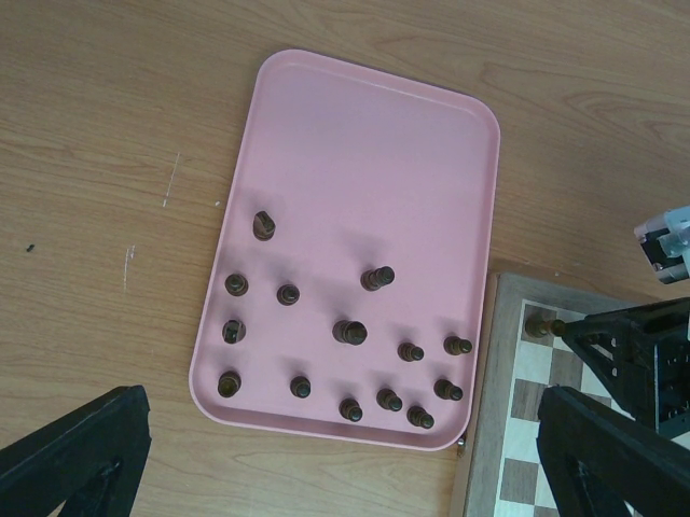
Operator: The pink tray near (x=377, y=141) closer than 10cm to the fingertips? (yes/no)
Robot: No
